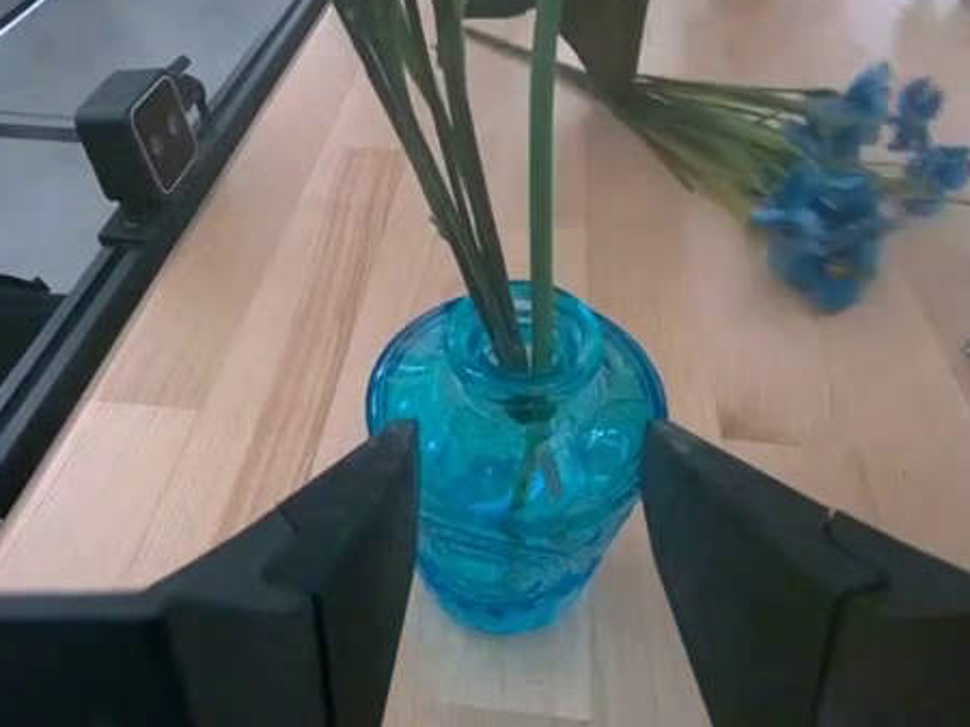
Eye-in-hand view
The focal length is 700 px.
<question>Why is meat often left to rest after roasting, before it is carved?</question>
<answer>Resting lets the juices settle back through the meat, so less runs out when it is cut.</answer>
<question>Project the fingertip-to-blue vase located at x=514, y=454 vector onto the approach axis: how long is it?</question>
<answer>Approximately 0.7 inches.</answer>
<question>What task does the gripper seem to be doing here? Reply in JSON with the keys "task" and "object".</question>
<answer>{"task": "grasping or arranging flowers in a vase", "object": "glass vase with stems"}</answer>
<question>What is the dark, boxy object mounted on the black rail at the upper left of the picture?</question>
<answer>It looks like a small black camera.</answer>
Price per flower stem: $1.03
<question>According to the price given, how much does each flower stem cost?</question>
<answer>$1.03 per stem</answer>
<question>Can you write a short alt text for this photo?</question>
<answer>A robot gripper reaches around a blue glass vase holding green stems on a wooden table.</answer>
